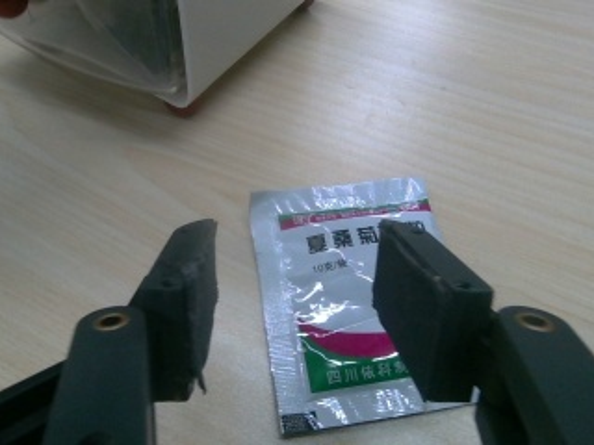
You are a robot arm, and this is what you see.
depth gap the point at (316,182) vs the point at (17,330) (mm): 52
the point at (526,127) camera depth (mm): 211
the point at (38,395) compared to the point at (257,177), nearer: point at (38,395)
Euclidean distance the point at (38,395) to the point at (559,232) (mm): 186
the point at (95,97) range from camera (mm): 192
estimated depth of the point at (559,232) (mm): 172
